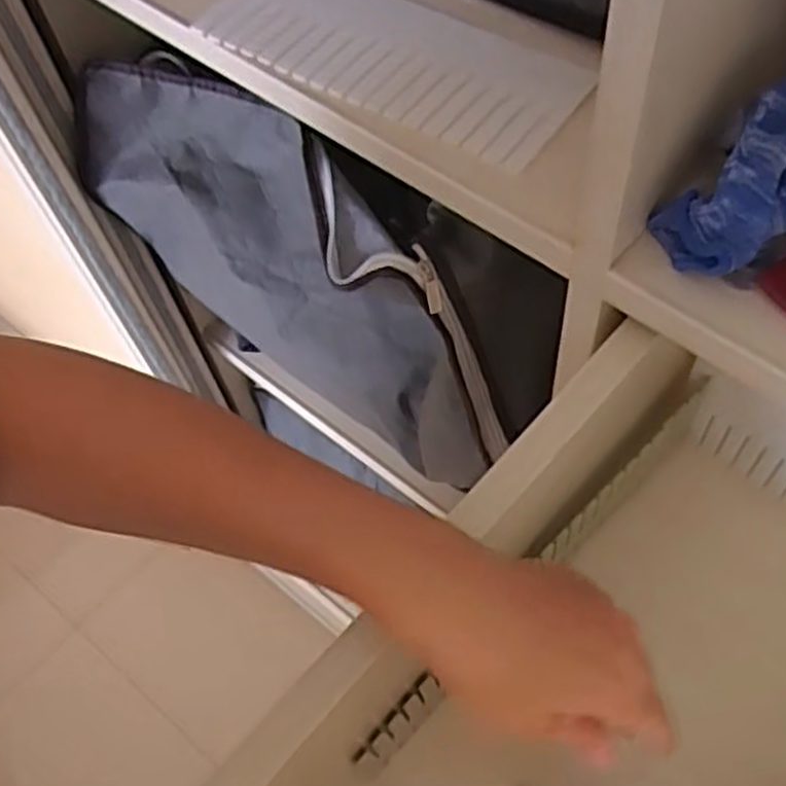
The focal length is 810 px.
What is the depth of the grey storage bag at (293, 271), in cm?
61.6
